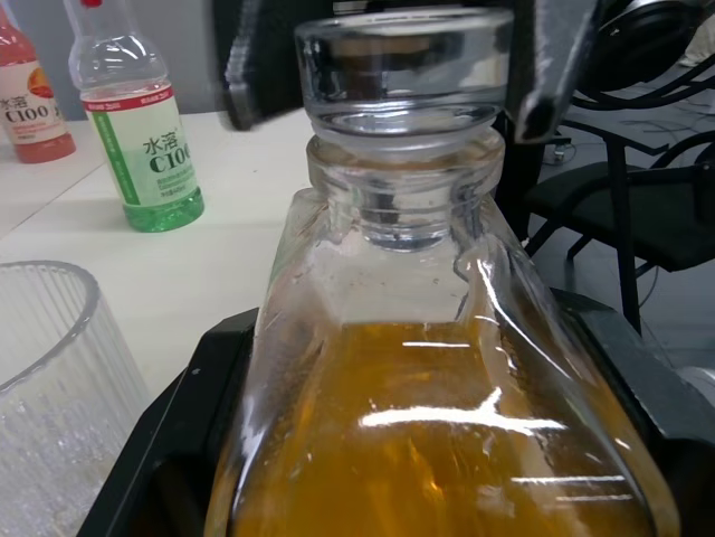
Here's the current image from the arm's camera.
Judge whether point (26, 443) lies more than 20 cm away from the camera.
Options: Yes | No
No
Can you tell how far point (604, 335) is from the camera?
Options: 7 cm | 5 cm
7 cm
What's the camera depth reading for point (162, 87)?
Options: 18 cm | 33 cm | 10 cm
33 cm
Figure out whether point (160, 133) or point (630, 341) is nearer the camera.
Options: point (160, 133) | point (630, 341)
point (630, 341)
Determine whether point (126, 216) is positioned farther from the camera than point (145, 451).
Options: No | Yes
Yes
Straight-line distance, point (604, 335) to point (26, 443)?
Options: 13 cm | 74 cm | 23 cm | 41 cm
13 cm
